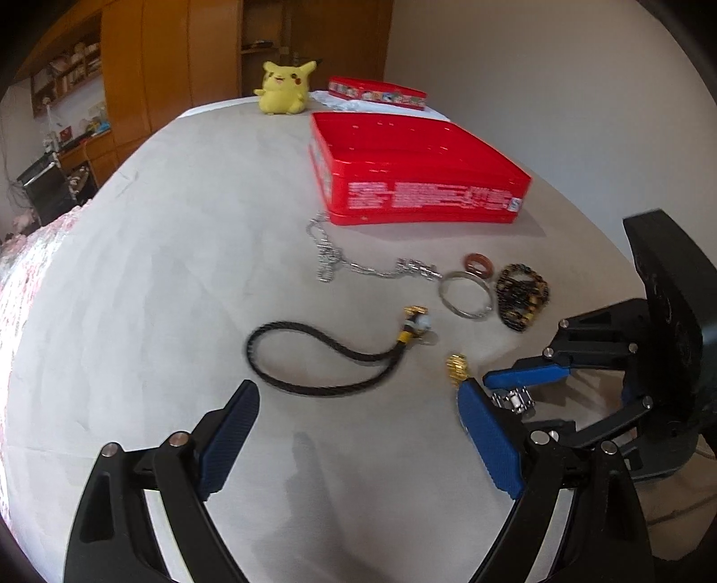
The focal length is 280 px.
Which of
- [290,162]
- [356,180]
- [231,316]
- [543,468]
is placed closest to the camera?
[543,468]

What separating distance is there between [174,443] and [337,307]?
0.146 metres

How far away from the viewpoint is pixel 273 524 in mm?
102

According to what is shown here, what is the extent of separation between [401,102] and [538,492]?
2.880 ft

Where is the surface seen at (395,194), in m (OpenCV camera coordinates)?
(0.035, -0.104, 0.243)

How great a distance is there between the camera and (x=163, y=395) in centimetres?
13.6

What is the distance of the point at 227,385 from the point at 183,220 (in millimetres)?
205

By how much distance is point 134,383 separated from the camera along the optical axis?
0.136 meters

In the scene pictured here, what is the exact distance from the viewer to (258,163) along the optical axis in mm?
340

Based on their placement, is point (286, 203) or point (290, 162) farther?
point (290, 162)

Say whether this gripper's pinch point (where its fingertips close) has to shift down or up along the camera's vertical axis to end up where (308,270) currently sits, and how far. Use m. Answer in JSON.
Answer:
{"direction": "up", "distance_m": 0.063}

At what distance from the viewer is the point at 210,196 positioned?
0.279m

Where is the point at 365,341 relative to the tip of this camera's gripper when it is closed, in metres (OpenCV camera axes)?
(0.005, -0.011, 0.049)

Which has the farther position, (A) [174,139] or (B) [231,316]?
(A) [174,139]

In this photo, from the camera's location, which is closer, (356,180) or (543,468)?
(543,468)

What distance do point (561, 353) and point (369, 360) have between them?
0.412ft

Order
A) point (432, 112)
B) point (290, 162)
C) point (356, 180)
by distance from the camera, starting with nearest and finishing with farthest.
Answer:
1. point (356, 180)
2. point (290, 162)
3. point (432, 112)

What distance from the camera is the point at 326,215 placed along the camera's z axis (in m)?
0.264

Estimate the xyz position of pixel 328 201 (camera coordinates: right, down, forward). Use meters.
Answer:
(-0.029, -0.101, 0.254)

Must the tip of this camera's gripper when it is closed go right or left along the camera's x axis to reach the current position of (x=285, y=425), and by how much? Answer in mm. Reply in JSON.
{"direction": "left", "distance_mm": 40}

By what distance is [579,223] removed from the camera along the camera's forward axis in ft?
1.214

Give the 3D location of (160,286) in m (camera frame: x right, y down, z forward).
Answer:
(-0.168, -0.016, 0.189)

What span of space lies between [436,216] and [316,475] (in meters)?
0.260

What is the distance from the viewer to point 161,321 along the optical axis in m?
0.170

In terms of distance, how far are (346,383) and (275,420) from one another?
1.86 inches

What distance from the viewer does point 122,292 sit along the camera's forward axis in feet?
0.593

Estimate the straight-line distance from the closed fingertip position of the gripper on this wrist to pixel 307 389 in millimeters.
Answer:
38
